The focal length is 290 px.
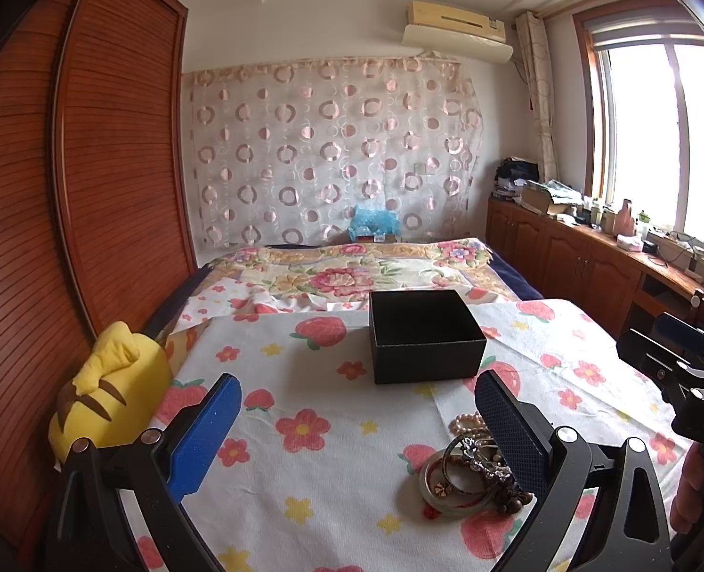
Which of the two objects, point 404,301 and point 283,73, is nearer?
point 404,301

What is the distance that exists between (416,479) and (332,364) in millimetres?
184

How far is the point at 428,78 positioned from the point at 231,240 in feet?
6.610

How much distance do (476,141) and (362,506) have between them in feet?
7.949

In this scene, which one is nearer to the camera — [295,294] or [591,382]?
[591,382]

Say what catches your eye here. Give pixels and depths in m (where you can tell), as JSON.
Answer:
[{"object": "wooden wardrobe", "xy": [76, 207]}, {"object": "floral bedspread", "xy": [353, 269], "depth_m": 1.359}, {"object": "yellow plush toy", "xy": [110, 396]}]

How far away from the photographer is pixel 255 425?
266 mm

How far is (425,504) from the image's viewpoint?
0.603 feet

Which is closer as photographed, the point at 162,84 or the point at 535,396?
the point at 535,396

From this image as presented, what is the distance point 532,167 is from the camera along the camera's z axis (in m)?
1.823

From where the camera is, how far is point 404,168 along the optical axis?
2065 millimetres

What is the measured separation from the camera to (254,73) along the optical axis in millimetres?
1644

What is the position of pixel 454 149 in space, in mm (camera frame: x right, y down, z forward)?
(788, -1062, 1964)

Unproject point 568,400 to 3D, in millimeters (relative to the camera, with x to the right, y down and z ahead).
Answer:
(264, 139, 259)

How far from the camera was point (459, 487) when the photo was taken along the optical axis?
0.636ft

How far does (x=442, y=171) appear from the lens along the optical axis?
2.048 metres

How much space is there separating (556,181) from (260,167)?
2.187m

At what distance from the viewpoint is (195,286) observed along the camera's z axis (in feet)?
3.549
